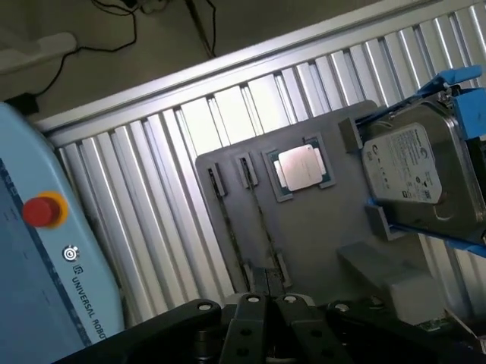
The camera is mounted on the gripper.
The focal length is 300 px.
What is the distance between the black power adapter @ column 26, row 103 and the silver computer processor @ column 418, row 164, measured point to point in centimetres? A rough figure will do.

The distance separating the black power adapter @ column 26, row 103 and the silver computer processor @ column 418, row 164 is roughly 147 cm.

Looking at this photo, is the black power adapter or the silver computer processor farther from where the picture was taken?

Looking at the black power adapter and the silver computer processor, the one further back is the black power adapter.

